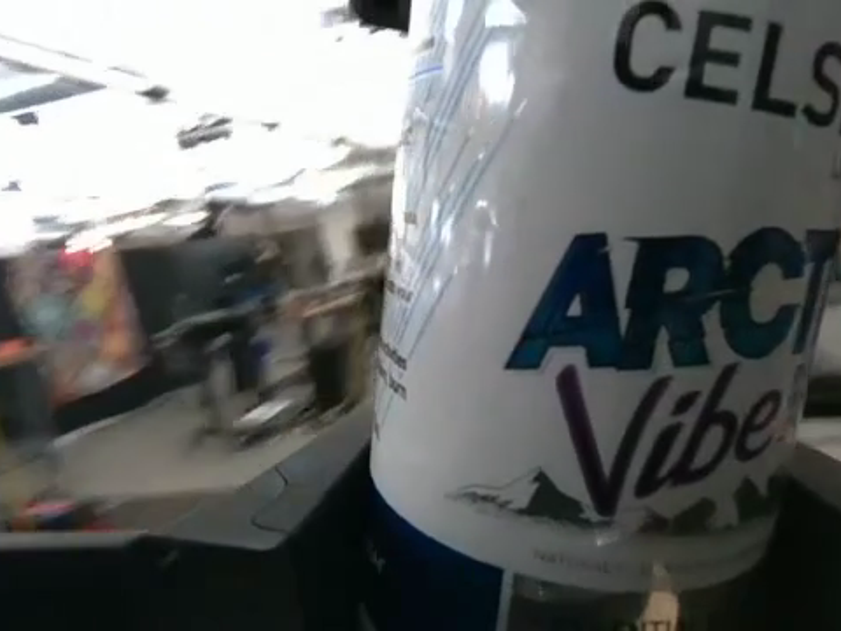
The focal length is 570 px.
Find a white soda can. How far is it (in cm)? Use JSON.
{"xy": [635, 130], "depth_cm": 5.8}
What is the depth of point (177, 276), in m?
4.101
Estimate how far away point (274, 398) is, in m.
4.335
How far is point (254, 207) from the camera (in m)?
4.248
